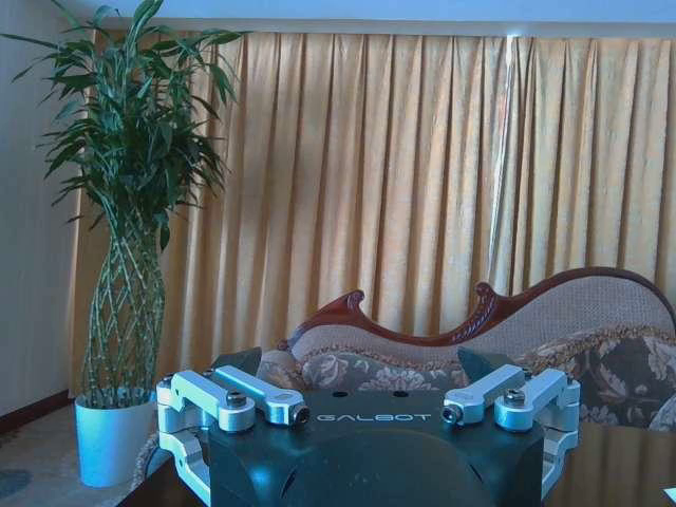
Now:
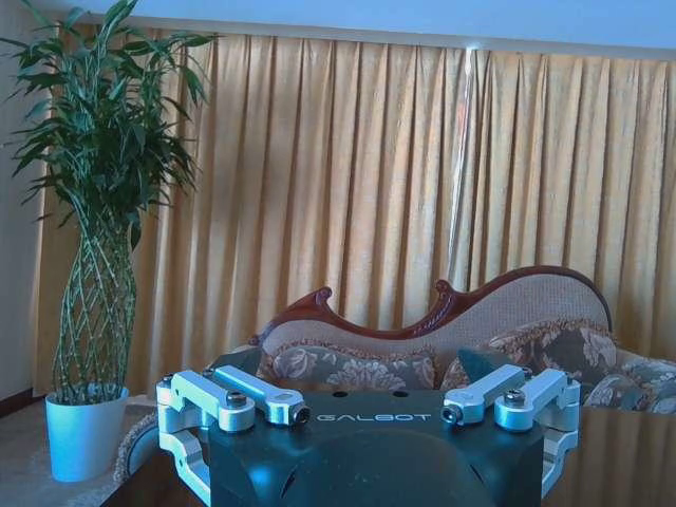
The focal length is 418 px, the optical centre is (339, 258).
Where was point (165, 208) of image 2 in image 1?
[195, 210]
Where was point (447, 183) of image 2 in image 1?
[487, 180]
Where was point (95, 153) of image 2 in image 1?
[123, 153]
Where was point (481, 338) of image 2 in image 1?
[527, 346]
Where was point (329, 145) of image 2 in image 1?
[361, 142]
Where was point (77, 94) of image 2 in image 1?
[107, 95]
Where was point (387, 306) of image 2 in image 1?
[423, 311]
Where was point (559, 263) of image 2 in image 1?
[613, 264]
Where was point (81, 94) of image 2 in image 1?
[111, 94]
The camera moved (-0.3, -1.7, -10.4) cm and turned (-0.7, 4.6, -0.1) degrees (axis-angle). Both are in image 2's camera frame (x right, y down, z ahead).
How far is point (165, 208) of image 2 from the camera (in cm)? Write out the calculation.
Same point in image 1: (195, 210)
Lens distortion: small
Corrected for the turn = (195, 210) rotated by (0.7, -4.6, 0.1) degrees = (156, 203)
Disparity in x = 156 - 165 = -9 px, too small to triangulate
Estimated depth ≈ 253.6 cm
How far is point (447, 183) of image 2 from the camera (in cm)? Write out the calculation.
Same point in image 1: (487, 180)
Lens distortion: small
Corrected for the turn = (487, 180) rotated by (0.7, -4.6, 0.1) degrees = (451, 177)
Disparity in y = 177 - 183 = -6 px, too small to triangulate
Estimated depth ≈ 251.0 cm
